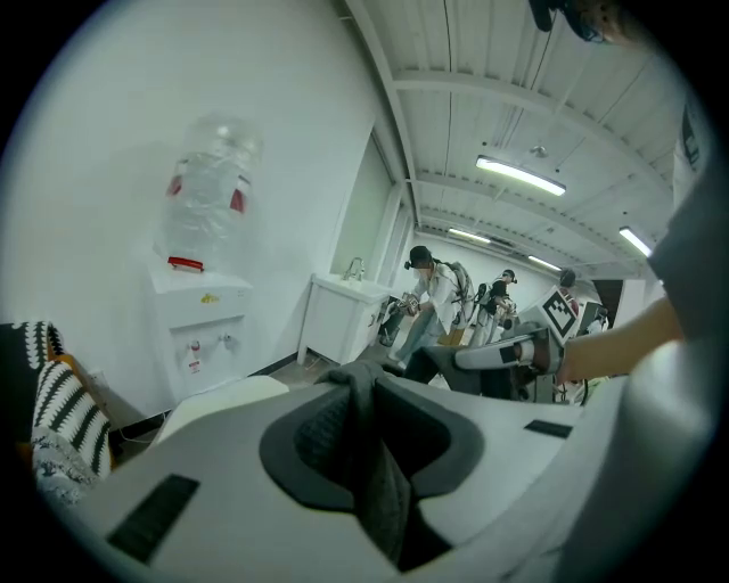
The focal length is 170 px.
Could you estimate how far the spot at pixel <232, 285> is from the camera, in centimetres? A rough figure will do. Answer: about 44 cm
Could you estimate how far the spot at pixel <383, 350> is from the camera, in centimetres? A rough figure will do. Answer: about 214 cm
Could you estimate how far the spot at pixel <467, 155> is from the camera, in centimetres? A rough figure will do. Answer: about 183 cm
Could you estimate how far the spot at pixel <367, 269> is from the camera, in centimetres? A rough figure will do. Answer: about 295 cm
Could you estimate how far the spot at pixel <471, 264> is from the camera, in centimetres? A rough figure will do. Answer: about 432 cm
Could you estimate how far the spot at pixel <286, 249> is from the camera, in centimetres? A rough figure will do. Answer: about 98 cm
